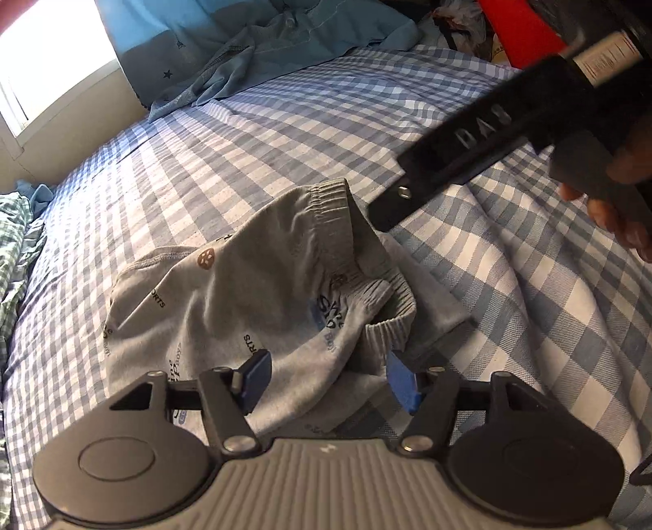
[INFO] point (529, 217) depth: 24.1 cm.
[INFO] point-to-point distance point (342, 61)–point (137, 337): 83.6 cm.
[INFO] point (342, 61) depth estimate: 68.2 cm.
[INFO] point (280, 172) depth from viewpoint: 37.4 cm.
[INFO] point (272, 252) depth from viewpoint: 20.1 cm.
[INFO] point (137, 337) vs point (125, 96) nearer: Point (137, 337).
